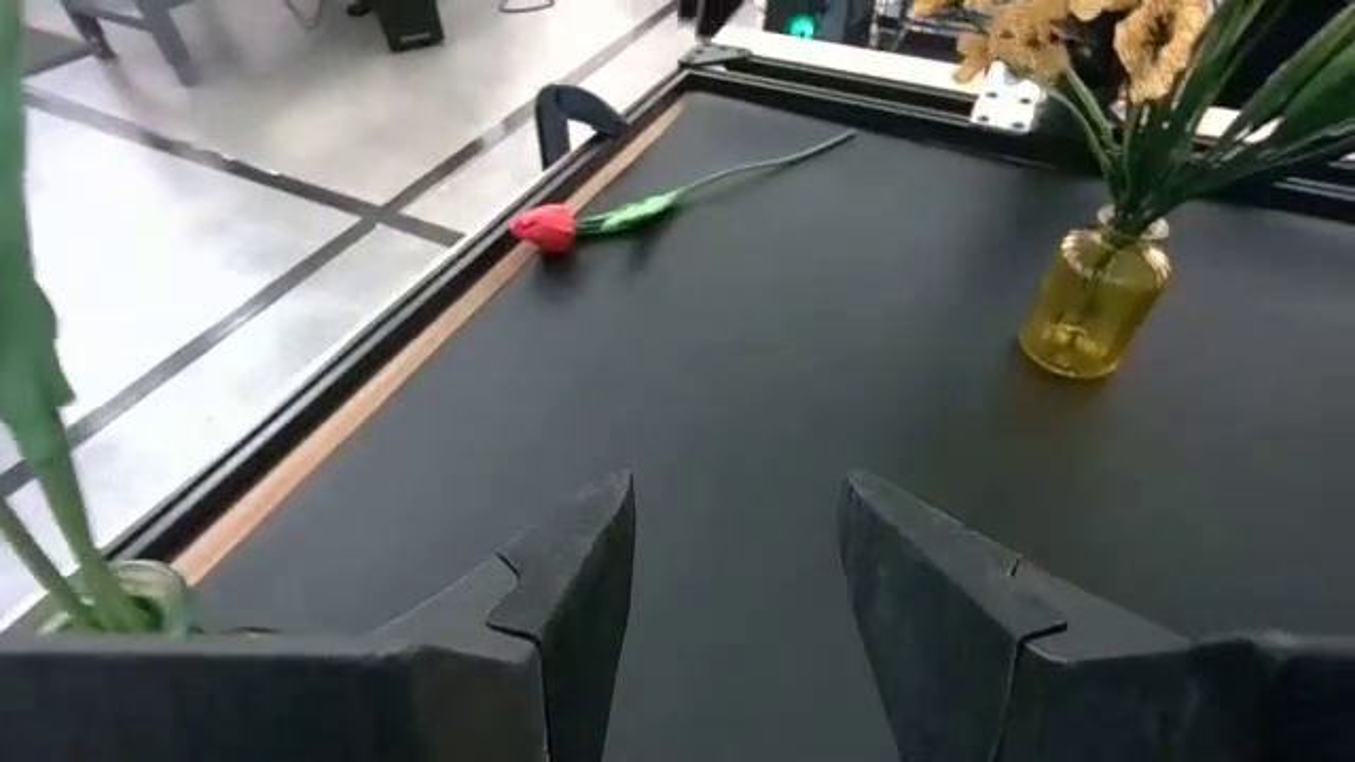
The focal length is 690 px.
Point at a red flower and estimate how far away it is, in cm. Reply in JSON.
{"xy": [543, 225], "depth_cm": 49.9}
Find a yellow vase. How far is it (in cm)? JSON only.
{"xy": [1108, 274], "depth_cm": 37.8}
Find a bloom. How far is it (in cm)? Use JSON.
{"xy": [1159, 30], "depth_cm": 21.7}
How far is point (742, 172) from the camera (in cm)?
59.9
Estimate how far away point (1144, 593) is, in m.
0.33
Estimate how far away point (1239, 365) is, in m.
0.43
